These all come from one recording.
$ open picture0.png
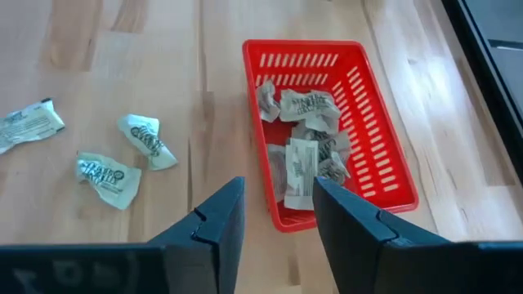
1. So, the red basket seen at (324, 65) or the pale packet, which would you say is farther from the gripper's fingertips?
red basket
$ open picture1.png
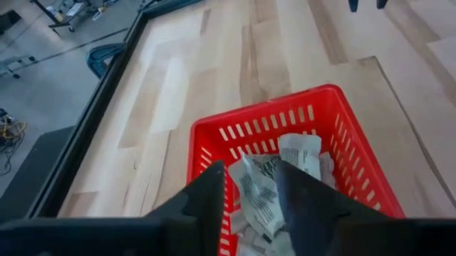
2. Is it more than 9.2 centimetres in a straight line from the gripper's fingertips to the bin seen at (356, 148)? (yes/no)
no
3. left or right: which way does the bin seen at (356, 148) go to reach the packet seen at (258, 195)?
left
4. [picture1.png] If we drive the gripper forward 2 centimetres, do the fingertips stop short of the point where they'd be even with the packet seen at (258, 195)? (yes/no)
yes
